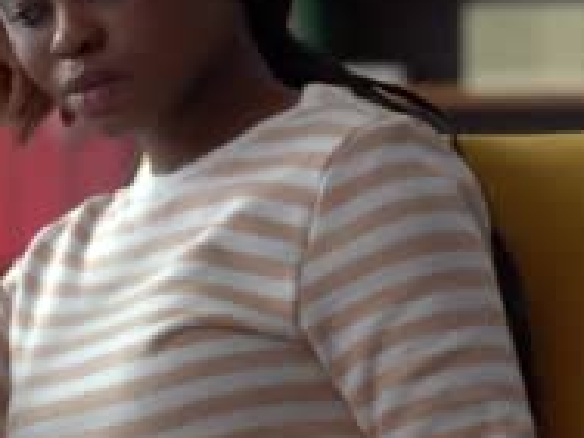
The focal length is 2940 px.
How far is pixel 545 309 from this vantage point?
1906mm

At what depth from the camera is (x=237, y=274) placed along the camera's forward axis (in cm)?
185

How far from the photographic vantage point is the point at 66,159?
5046 millimetres

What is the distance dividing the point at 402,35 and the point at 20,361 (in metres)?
3.10

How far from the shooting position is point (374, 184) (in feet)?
5.94

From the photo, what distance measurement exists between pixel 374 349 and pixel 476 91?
2.96 metres

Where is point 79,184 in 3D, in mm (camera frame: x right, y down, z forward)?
(-364, -59, 5039)

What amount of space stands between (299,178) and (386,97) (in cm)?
17

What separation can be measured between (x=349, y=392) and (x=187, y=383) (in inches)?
4.7

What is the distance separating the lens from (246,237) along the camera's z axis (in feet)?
6.07

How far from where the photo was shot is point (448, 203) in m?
1.80

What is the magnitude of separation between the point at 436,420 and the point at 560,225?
241 mm

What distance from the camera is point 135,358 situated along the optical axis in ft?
6.15

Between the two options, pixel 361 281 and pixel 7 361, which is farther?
pixel 7 361

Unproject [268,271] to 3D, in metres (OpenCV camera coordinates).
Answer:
(-0.01, 0.03, 1.83)

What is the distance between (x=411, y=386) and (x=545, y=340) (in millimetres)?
182

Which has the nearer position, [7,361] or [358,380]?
[358,380]

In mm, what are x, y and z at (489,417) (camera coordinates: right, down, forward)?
(115, 117, 1736)

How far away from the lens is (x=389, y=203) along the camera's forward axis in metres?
1.80

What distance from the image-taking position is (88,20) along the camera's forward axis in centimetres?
185
